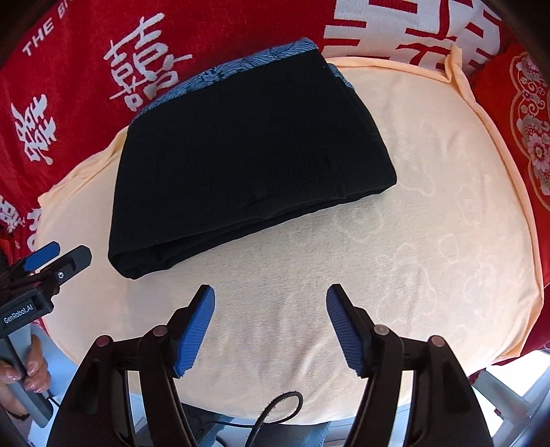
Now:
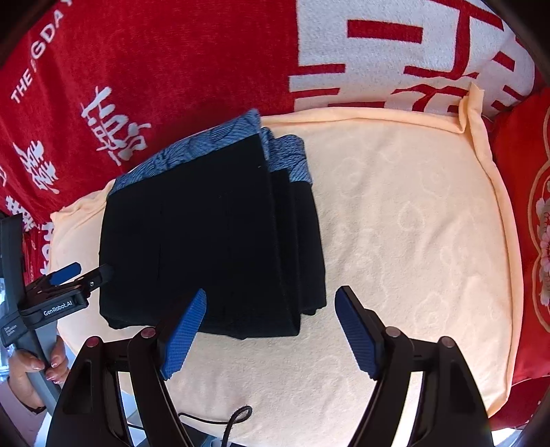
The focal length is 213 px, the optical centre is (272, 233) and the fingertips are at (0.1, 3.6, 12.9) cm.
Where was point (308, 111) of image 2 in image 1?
[332, 58]
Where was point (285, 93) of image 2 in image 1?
[320, 39]
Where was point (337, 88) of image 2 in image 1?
[358, 40]
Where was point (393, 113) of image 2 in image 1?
[398, 64]
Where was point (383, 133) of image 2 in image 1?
[393, 76]
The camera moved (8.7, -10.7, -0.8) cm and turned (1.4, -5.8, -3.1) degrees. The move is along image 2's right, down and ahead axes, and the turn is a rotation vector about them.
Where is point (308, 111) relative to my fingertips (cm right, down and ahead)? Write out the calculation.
Same point in image 1: (332, 58)
Lens distortion: too large to triangulate
Depth ≈ 22.3 cm
Right of the camera ≈ 4.3 cm
Down from the camera ≈ -14.8 cm
From the fingertips = (right, down, depth) - fingertips = (4.3, -14.8, 22.3) - (0.1, 3.6, 12.9) = (4.2, -18.4, 9.4) cm
Is that point where the fingertips would close? no
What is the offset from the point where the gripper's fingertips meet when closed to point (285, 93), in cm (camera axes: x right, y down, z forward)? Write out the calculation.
Same point in image 1: (320, 39)
Lens distortion: too large to triangulate
Depth ≈ 20.5 cm
Right of the camera ≈ 1.6 cm
Down from the camera ≈ -16.1 cm
From the fingertips = (right, down, depth) - fingertips = (1.6, -16.1, 20.5) - (0.1, 3.6, 12.9) = (1.5, -19.7, 7.6) cm
Is that point where the fingertips would close? no
